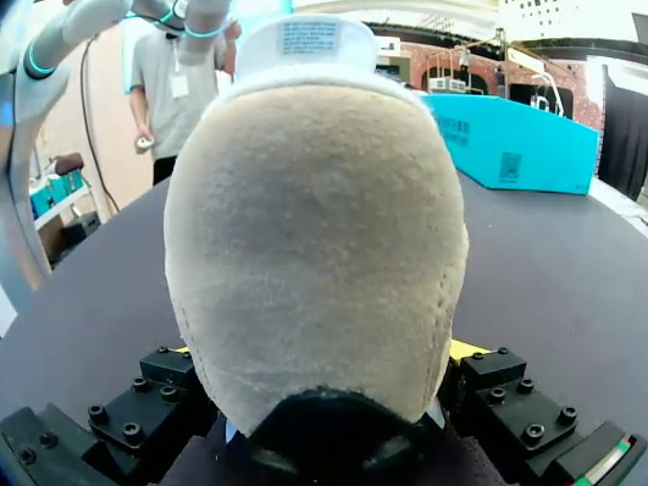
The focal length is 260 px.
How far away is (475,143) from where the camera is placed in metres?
0.339

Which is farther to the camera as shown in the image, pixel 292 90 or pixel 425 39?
pixel 425 39

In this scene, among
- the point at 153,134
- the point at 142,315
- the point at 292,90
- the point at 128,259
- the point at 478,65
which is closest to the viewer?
the point at 292,90

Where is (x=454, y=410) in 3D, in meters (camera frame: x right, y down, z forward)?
(0.047, 0.061, 0.070)

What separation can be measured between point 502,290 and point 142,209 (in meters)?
0.508

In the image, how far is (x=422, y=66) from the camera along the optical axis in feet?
17.506

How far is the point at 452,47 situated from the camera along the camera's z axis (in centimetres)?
485.8

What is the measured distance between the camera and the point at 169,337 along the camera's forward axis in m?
0.138

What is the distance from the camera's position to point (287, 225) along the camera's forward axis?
0.045 meters

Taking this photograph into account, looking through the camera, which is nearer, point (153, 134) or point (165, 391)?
point (165, 391)

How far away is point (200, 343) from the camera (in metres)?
0.052

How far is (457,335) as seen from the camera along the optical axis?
12.6cm

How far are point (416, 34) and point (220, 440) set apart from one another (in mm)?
7829

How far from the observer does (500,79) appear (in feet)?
14.762

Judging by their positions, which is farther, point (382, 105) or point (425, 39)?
point (425, 39)

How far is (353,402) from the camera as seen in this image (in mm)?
47

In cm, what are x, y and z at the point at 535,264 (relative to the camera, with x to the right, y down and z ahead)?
(18.3, 1.8, 16.8)

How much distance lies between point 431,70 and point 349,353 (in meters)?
7.613

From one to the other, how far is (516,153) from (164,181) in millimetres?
718

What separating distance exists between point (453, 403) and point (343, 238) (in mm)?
78

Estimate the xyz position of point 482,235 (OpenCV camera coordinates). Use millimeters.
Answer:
(154, -8, 216)

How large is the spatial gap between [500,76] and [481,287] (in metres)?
7.587

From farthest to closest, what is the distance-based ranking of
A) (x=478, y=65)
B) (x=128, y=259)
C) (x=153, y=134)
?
(x=478, y=65) → (x=153, y=134) → (x=128, y=259)
